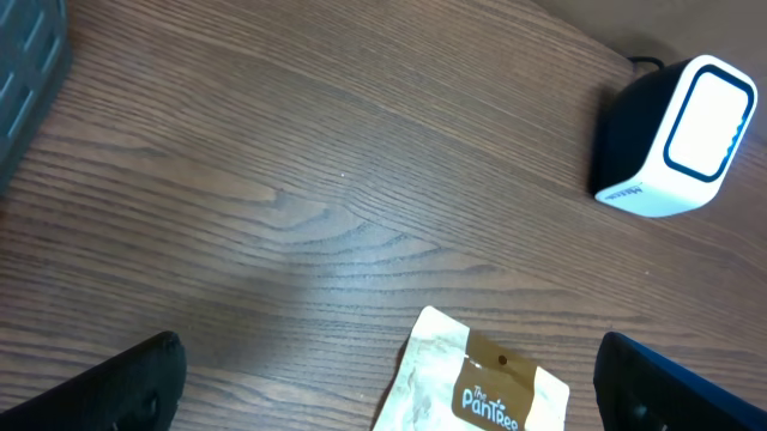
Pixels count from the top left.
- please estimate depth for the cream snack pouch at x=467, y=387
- 286 mm
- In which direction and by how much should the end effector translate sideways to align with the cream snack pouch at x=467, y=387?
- 62 mm to the right
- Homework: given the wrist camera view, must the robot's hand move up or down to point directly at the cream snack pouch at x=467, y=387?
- Down
